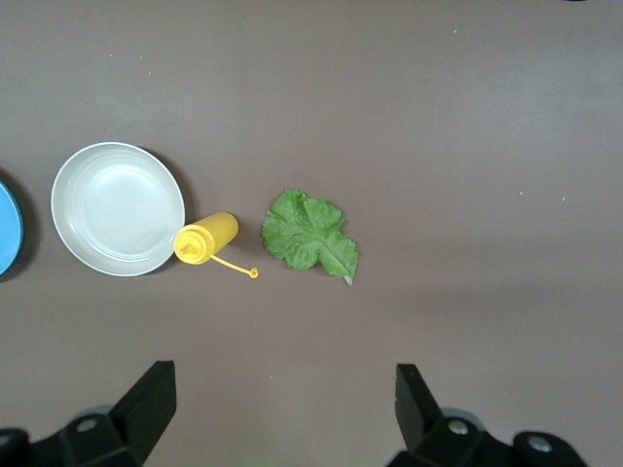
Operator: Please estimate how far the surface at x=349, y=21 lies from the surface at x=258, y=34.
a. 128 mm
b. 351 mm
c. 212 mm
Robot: a. 128 mm
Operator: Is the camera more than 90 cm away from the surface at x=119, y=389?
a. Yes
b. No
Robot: b. No
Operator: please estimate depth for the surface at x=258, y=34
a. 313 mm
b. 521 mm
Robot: b. 521 mm
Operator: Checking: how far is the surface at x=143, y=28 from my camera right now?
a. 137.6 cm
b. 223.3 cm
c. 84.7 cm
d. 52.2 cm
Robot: d. 52.2 cm
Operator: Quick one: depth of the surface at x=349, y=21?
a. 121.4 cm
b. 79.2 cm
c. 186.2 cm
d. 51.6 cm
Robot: d. 51.6 cm
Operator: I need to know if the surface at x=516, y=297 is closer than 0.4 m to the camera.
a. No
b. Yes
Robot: a. No
